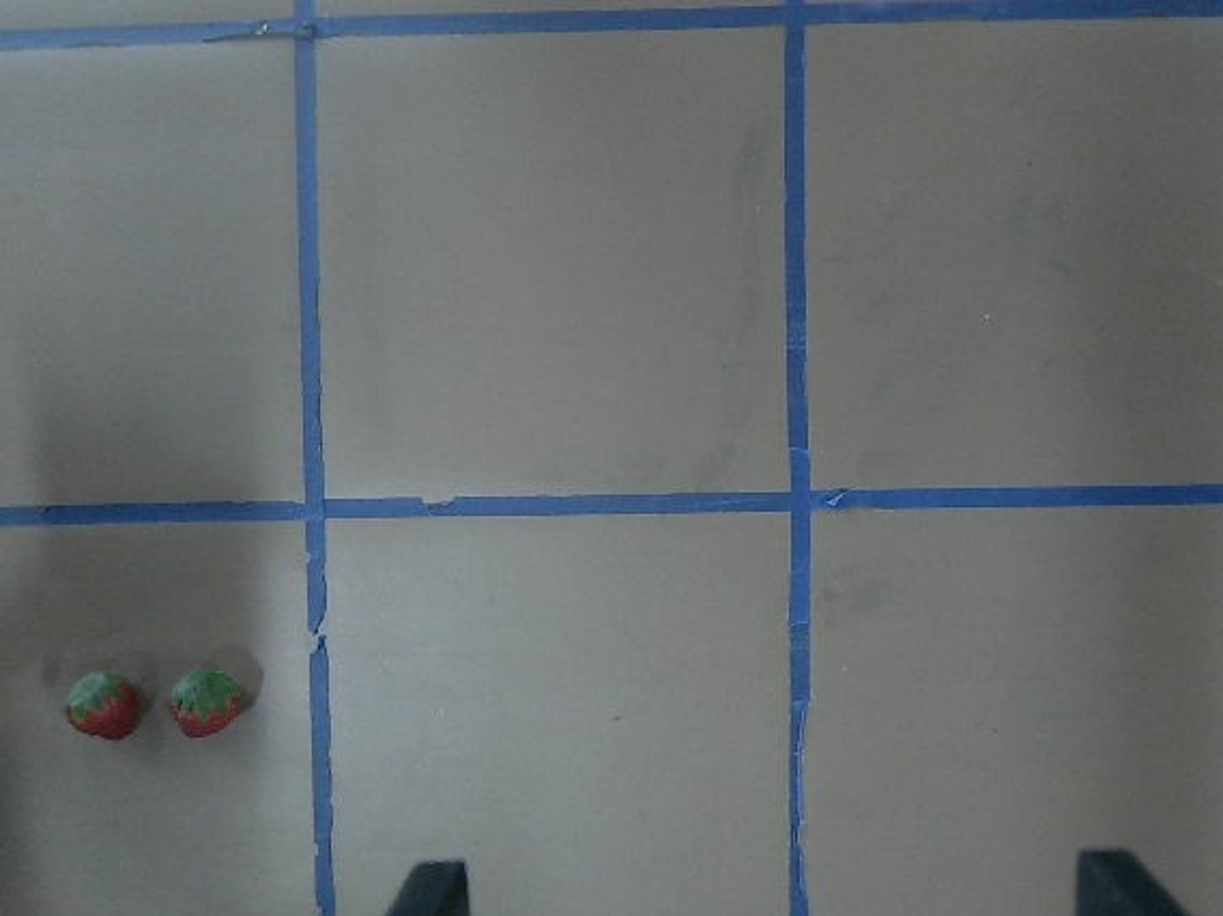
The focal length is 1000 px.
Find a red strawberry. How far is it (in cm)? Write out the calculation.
Pixel: (102, 708)
Opposite edges: (100, 735), (107, 673)
Span in pixels = sqrt((107 - 100)^2 + (735 - 673)^2) = 62 px
Real span ≈ 3.0 cm
Distance from the camera = focal length * real span / span in pixels = 1000 * 3.0 / 62 = 48.4 cm
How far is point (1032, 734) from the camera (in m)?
0.504
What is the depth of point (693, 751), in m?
0.507
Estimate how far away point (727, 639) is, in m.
0.504
